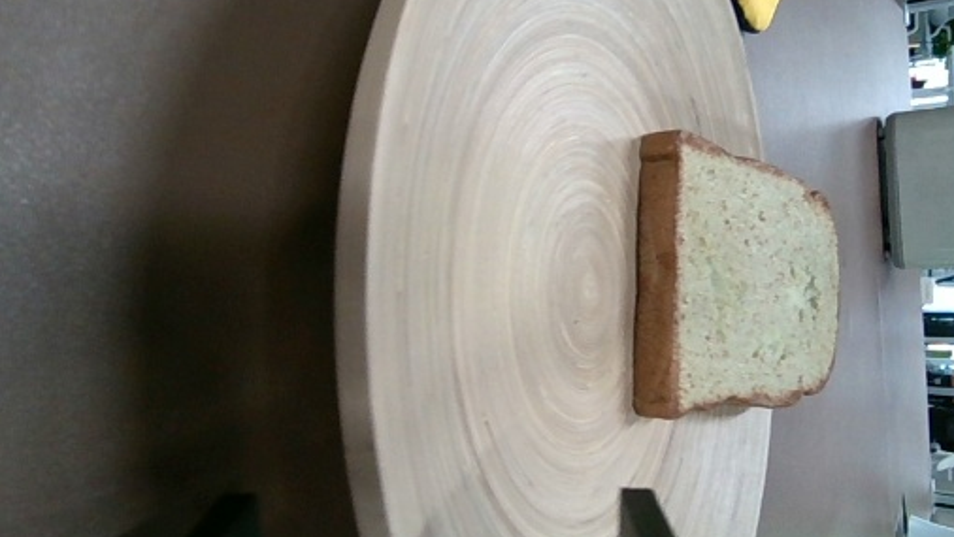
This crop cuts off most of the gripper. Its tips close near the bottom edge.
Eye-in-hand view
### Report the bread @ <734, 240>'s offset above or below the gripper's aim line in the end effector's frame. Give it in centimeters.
4.8 cm up.

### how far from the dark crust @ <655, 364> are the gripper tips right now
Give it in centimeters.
Approximately 14.9 cm.

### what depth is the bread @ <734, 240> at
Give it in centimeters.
Approximately 31.9 cm.

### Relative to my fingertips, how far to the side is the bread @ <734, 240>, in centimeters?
11.8 cm to the right.

